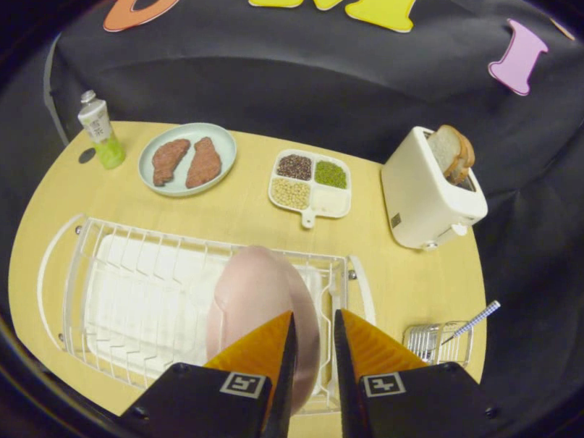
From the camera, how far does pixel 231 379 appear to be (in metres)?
0.064

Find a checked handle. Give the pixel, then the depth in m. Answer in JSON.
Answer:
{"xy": [472, 322], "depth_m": 0.212}

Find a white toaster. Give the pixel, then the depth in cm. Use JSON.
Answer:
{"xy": [428, 191], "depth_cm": 31.7}

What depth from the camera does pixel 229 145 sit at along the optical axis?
0.467m

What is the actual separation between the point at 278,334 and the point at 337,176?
43.0 cm

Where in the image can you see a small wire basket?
(428, 339)

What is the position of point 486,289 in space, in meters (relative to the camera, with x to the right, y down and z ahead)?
(0.742, 0.318, 0.622)

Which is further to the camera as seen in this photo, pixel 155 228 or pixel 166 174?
pixel 166 174

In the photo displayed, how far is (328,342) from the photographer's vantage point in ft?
0.966

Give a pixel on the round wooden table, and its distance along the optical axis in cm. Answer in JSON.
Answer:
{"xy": [406, 281], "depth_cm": 38.6}

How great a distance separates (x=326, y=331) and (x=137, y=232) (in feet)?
1.172

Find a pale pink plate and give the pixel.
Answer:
(254, 296)

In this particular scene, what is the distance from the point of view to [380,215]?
461mm

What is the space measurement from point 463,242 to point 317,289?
0.408m

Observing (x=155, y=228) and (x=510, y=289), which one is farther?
(x=510, y=289)

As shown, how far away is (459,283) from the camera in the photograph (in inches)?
15.66

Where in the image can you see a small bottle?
[100, 137]

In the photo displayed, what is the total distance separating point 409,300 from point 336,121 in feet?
1.618

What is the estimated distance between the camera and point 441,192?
0.977ft

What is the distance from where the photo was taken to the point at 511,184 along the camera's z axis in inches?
21.55

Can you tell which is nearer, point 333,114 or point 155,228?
point 155,228

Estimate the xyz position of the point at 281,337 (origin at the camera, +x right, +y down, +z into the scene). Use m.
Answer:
(-0.008, 0.073, 0.111)

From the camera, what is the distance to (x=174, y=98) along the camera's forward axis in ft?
1.515
